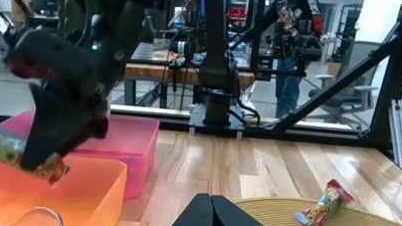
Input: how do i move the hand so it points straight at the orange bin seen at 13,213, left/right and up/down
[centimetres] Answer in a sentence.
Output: Shift 23.0 cm left and 15.4 cm down.
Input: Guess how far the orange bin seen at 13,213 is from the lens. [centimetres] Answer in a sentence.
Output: That's 41.2 cm.
